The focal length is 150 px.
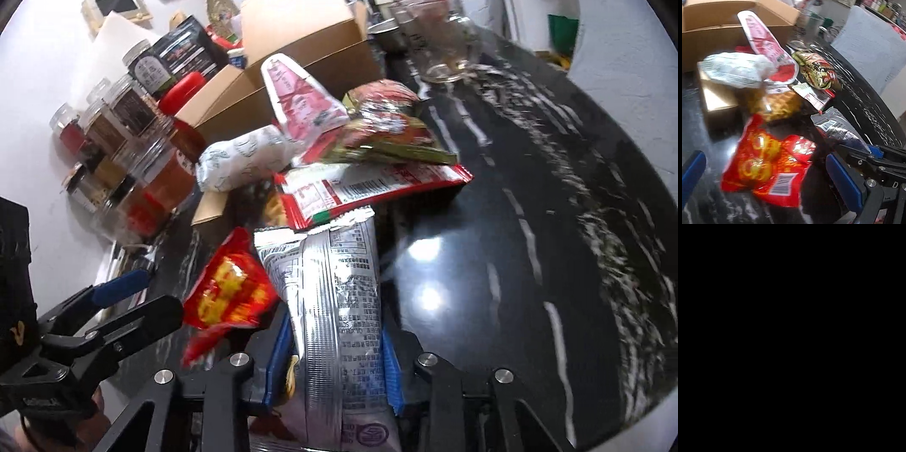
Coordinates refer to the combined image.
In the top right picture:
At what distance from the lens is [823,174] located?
19.1 centimetres

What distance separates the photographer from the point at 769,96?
20.5cm

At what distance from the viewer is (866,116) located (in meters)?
0.303

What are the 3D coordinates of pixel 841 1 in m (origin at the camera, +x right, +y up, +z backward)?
(0.937, 1.855, -1.895)

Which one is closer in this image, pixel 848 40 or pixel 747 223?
pixel 747 223

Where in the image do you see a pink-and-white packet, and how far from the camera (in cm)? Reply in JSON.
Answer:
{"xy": [765, 44], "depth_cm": 21.9}

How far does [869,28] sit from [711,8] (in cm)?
76.2

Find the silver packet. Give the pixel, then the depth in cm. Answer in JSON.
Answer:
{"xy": [839, 126], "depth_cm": 16.5}

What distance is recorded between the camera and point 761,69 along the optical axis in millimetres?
161

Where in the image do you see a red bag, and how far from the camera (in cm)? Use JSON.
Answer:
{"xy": [770, 165], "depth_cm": 14.6}

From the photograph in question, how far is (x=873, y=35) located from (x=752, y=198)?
862mm

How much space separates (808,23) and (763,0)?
171 mm

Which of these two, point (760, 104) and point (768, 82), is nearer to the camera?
point (760, 104)

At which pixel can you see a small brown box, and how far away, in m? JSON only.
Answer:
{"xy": [720, 100], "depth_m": 0.152}

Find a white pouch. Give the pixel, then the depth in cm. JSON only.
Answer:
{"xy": [737, 70], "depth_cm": 14.6}

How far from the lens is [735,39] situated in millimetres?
220

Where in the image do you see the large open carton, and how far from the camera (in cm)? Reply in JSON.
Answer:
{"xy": [722, 10], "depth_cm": 32.9}

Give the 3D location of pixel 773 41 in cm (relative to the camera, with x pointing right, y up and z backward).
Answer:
(-3.1, 12.0, -22.5)

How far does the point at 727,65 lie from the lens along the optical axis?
14.7cm

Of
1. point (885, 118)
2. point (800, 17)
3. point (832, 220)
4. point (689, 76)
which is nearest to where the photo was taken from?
point (832, 220)

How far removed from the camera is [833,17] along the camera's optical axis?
1.999 meters

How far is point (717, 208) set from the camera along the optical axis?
0.120 meters

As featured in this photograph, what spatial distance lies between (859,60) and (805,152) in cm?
70.7
